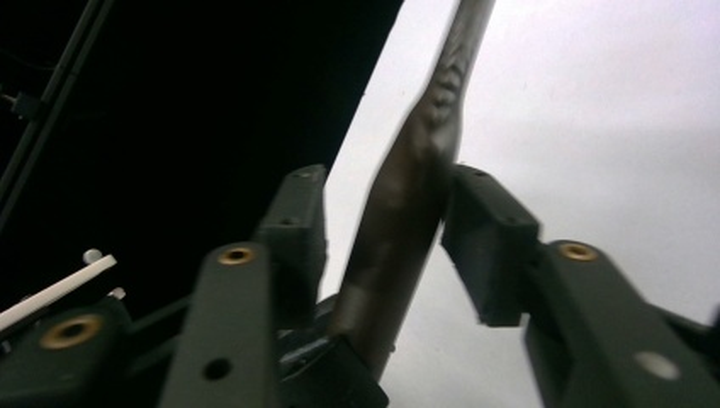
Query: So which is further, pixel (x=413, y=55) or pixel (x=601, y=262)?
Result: Pixel (x=413, y=55)
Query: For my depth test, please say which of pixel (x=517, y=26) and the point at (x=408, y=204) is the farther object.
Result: Pixel (x=517, y=26)
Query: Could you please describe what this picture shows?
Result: A dark robotic gripper with two jaws is positioned around a long, brownish-grey object that narrows toward the top, set against a pale surface and a black area.
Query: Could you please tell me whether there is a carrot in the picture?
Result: No, there is no carrot in view.
